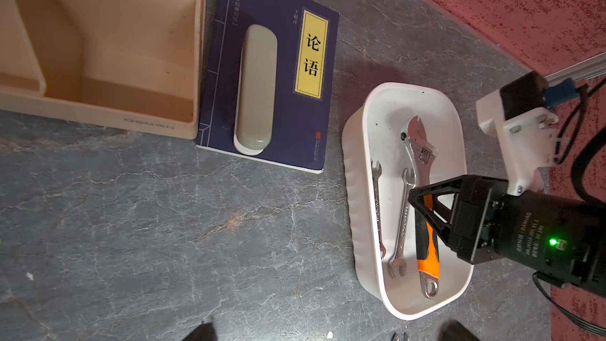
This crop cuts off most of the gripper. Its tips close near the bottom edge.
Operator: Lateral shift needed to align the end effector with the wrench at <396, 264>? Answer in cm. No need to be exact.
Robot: 10cm right
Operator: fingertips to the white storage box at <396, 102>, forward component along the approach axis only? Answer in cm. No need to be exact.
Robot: approx. 25cm
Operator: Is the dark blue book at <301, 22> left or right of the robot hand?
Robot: left
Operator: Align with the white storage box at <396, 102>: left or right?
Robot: right
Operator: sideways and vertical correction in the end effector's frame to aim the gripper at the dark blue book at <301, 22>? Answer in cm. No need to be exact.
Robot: 3cm left / 14cm up
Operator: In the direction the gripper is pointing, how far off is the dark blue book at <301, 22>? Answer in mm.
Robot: approx. 264mm
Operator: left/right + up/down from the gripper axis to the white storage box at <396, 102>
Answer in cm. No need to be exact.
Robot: 9cm right / 6cm up
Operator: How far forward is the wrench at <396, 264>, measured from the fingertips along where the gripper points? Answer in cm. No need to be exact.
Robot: approx. 19cm
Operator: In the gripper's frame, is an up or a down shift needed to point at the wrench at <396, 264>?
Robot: down
